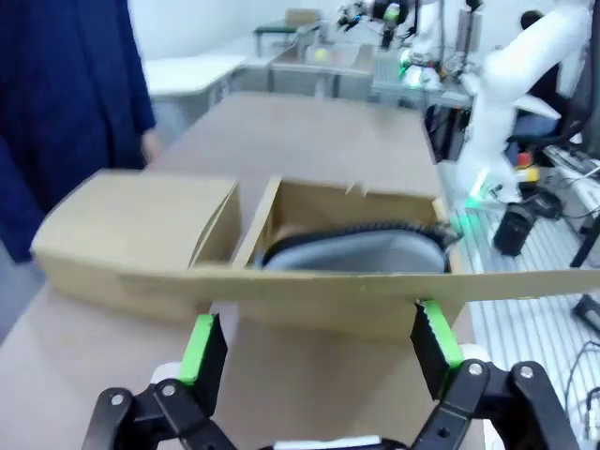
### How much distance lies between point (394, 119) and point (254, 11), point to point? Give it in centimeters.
289.1

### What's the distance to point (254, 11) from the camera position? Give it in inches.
115.7

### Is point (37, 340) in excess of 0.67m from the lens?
nope

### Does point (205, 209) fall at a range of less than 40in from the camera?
yep

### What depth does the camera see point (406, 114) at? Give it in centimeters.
92.4

